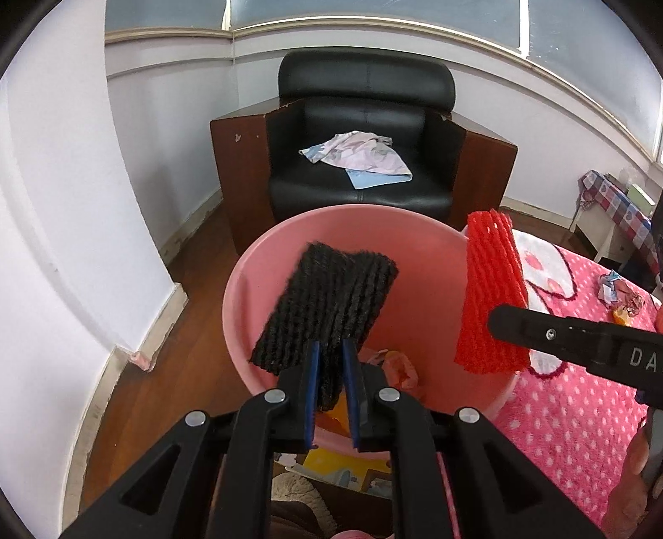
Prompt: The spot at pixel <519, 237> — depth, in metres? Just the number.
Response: 0.27

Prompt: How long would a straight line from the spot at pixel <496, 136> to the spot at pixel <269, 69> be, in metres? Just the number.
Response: 1.16

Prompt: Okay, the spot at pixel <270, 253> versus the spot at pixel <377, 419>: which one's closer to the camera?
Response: spot at pixel <377, 419>

